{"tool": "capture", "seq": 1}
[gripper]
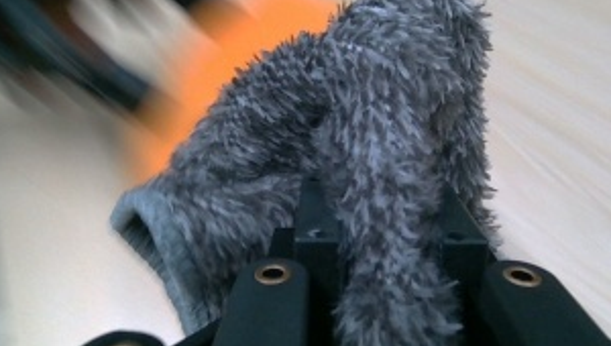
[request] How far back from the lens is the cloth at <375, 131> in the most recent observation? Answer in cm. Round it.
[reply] 8 cm
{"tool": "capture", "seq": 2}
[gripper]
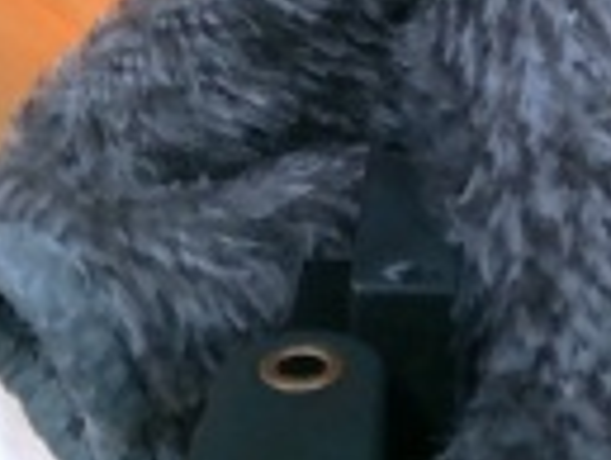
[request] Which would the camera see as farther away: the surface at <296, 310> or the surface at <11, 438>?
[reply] The surface at <11, 438>
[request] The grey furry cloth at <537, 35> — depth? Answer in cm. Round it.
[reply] 8 cm
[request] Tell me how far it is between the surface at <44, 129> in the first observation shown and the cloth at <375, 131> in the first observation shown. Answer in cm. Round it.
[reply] 28 cm
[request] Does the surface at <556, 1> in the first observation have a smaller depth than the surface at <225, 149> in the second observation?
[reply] No
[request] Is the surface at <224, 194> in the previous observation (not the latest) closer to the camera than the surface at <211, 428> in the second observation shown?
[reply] No
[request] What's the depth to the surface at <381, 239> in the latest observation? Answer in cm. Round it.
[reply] 8 cm
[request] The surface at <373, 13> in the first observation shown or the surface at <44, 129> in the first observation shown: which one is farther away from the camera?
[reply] The surface at <44, 129> in the first observation shown
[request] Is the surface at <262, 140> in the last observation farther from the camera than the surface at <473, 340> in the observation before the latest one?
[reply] Yes
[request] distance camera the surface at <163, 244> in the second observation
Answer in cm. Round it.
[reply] 9 cm
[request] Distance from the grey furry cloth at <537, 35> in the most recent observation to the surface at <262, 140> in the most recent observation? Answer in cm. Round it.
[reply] 3 cm
